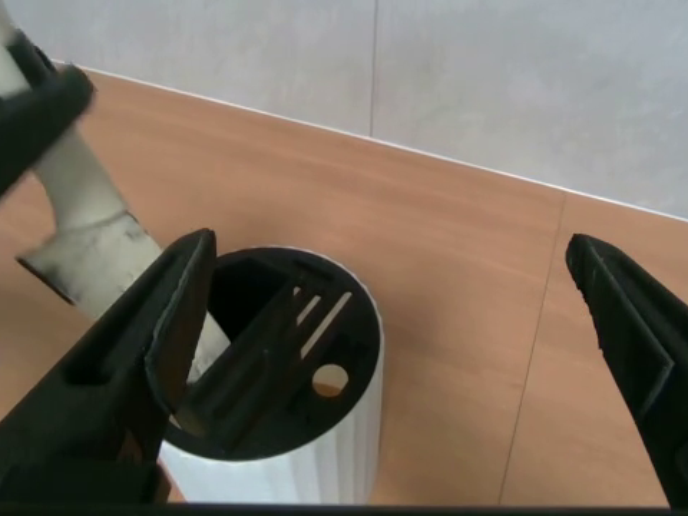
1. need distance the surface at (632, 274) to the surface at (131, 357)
Roughly 10.1 centimeters
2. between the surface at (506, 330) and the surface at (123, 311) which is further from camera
The surface at (506, 330)
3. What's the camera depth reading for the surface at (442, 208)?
Roughly 63.4 centimeters
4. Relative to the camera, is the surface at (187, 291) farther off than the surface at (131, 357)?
Yes
